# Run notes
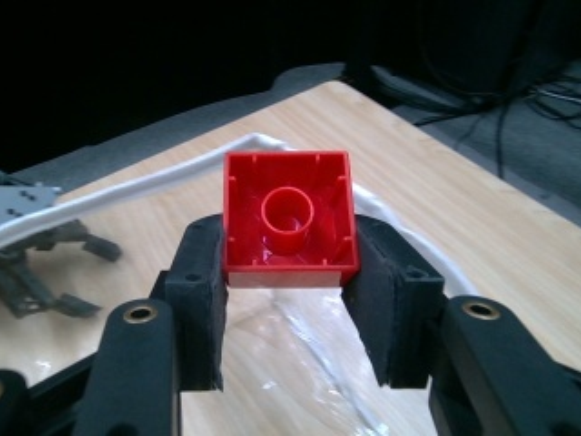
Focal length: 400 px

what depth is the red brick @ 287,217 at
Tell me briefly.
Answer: Looks like 0.109 m.
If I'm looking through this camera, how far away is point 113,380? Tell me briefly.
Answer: Depth: 0.051 m.
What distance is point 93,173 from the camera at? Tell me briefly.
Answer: That's 1.330 m.
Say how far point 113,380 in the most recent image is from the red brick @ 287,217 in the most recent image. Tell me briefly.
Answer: Around 0.066 m.
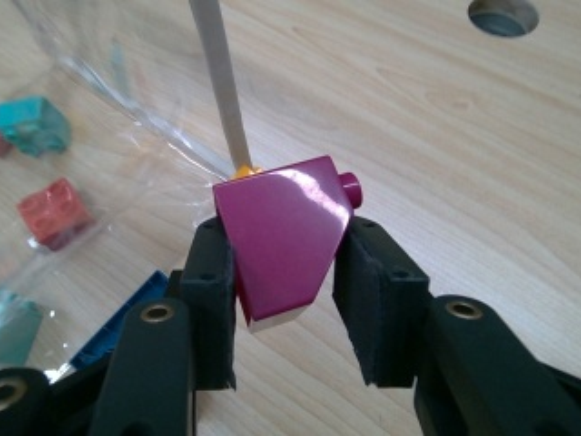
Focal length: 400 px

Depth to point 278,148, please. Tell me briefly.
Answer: The depth is 0.260 m.
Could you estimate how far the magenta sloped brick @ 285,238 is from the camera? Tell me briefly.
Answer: Approximately 0.093 m.
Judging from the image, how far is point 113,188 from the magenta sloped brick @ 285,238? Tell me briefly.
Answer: The distance is about 0.192 m.
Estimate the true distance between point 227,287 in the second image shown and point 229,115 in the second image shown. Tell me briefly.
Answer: Roughly 0.129 m in a straight line.
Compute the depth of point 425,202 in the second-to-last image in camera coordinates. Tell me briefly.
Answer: Roughly 0.475 m.
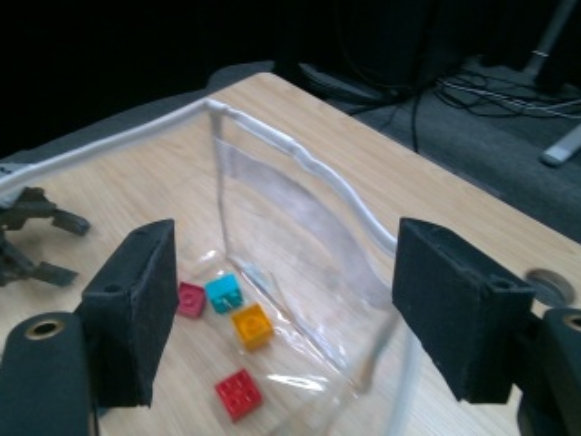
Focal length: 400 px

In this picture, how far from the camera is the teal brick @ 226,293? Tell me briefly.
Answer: The camera is 0.378 m from the teal brick @ 226,293.
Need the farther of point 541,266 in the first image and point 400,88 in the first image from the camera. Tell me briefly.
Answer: The farther one is point 400,88 in the first image.
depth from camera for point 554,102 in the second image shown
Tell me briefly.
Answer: Close to 0.276 m.
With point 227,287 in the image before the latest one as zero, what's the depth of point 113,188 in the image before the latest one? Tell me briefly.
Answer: It's 0.172 m deeper.
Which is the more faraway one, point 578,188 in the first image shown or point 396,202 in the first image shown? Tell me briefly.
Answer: Point 578,188 in the first image shown is the farther one.
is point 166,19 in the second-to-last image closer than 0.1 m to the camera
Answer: No
